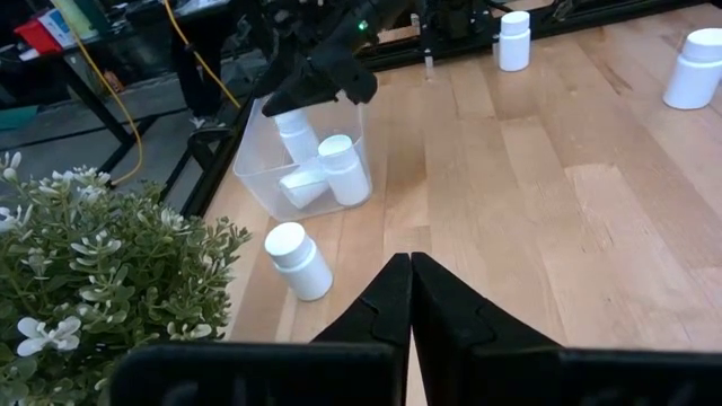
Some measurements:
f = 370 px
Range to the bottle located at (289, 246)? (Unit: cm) About 30.0 centimetres.
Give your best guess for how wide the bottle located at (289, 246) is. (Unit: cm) My estimate is 3.7 centimetres.
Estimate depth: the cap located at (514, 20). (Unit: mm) It's 486 millimetres away.
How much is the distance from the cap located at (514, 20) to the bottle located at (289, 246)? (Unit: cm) approx 42.9 centimetres
